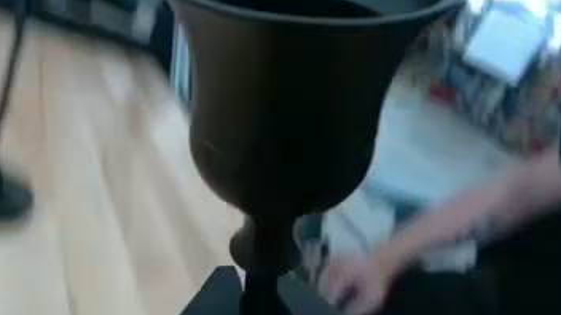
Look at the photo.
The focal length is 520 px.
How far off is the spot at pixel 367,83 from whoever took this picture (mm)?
It's about 73 mm away.
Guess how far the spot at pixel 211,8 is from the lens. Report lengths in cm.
It's roughly 6.5 cm from the lens.
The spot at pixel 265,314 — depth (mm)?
91 mm, roughly.
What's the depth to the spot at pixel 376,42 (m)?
I'd say 0.068 m.
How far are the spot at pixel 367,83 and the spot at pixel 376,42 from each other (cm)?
Just about 0.7 cm.
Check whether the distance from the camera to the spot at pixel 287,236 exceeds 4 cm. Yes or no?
Yes
